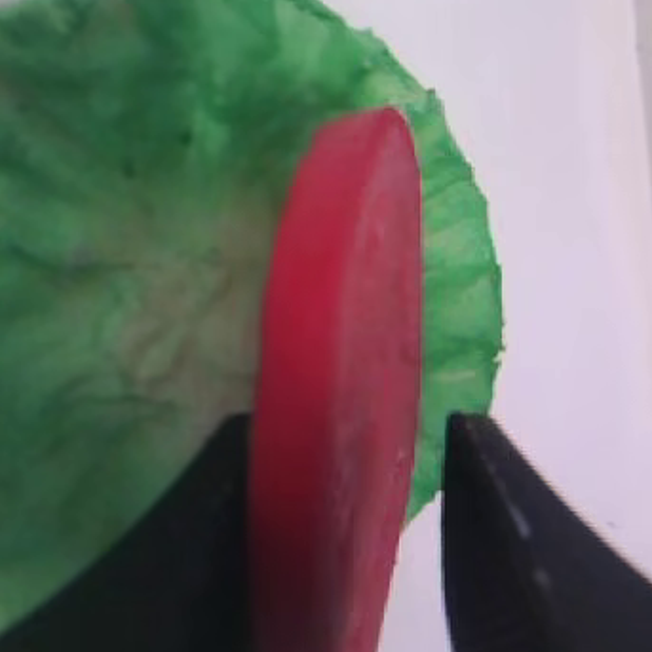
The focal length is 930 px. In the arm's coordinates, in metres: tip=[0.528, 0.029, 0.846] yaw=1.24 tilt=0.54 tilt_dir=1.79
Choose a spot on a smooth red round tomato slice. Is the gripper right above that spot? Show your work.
Smooth red round tomato slice: at (331, 432)
Spot straight below the gripper: (254, 383)
Gap right in the picture: about -0.018 m (measured parallel to the ground, though from here the point appears right of the landing spot)
Gap up in the picture: about 0.012 m (measured parallel to the ground, though from here the point appears below the landing spot)
Picture right, in the arm's axes = (cos(yaw), sin(yaw)) = (cos(1.24), sin(1.24)) = (0.325, 0.946)
Picture up, in the arm's axes = (-sin(yaw), cos(yaw)) = (-0.946, 0.325)
Move = gap right * picture right + gap up * picture up = -0.018 * (0.325, 0.946) + 0.012 * (-0.946, 0.325) = (-0.017, -0.013) m
New position = tip + move = (0.528, 0.029) + (-0.017, -0.013) = (0.511, 0.016) m
Length of the move = sqrt((-0.017)^2 + (-0.013)^2) = 0.021 m
Lined up (within 0.02 m)? 0.021 >= 0.02, so no
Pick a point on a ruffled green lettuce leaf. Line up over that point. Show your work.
Ruffled green lettuce leaf: at (31, 335)
Spot straight below the gripper: (254, 383)
Gap right in the picture: about -0.035 m
Gap up in the picture: about 0.011 m
Picture right, in the arm's axes = (cos(yaw), sin(yaw)) = (cos(1.24), sin(1.24)) = (0.325, 0.946)
Picture up, in the arm's axes = (-sin(yaw), cos(yaw)) = (-0.946, 0.325)
Move = gap right * picture right + gap up * picture up = -0.035 * (0.325, 0.946) + 0.011 * (-0.946, 0.325) = (-0.022, -0.030) m
New position = tip + move = (0.528, 0.029) + (-0.022, -0.030) = (0.506, -0.001) m
Length of the move = sqrt((-0.022)^2 + (-0.030)^2) = 0.037 m
Already lined up (within 0.02 m)? 0.037 >= 0.02, so no
